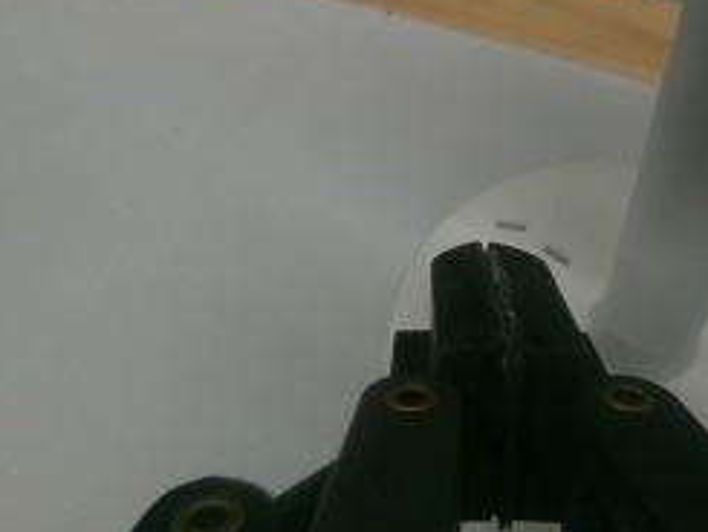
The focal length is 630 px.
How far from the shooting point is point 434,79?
0.816ft

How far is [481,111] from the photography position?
0.766 ft

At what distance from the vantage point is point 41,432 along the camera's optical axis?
177 mm

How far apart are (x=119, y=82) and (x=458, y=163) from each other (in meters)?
0.15

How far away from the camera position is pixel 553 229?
0.16 meters

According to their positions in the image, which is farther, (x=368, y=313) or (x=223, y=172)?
(x=223, y=172)

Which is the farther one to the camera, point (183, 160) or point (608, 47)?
point (608, 47)

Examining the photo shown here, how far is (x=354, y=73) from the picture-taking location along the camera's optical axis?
25.7cm

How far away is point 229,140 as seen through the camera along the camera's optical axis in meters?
0.24

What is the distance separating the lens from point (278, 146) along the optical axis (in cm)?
23.6

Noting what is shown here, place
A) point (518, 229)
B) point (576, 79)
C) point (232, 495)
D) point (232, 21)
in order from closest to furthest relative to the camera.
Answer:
point (232, 495), point (518, 229), point (576, 79), point (232, 21)

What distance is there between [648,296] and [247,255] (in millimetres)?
128

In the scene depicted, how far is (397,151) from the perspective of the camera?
0.23m

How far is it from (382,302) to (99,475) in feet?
0.28

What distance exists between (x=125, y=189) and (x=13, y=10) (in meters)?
0.15

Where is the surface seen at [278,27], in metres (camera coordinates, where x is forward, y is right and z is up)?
(0.284, -0.033, 0.106)

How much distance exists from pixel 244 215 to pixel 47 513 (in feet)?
0.34

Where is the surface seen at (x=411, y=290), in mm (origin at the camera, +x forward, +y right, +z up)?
(154, 14, -6)

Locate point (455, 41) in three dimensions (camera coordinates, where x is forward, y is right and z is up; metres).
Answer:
(0.263, 0.043, 0.095)

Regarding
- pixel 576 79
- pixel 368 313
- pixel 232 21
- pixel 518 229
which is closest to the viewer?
pixel 518 229

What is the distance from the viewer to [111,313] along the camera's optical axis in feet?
0.65

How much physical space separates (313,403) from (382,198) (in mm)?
76

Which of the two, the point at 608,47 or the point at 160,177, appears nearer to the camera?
the point at 160,177
